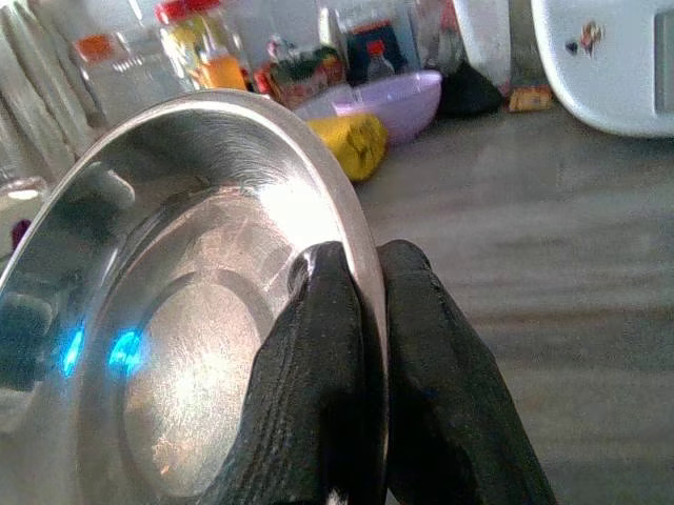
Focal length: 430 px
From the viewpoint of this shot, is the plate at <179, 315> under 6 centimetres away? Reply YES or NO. NO
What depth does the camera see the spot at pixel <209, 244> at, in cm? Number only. 15.2
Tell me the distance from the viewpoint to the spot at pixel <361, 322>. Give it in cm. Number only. 7.3
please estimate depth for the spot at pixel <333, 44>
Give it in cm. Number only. 62.2
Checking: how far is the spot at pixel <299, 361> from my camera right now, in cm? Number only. 6.1
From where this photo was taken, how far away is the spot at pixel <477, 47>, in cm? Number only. 52.7
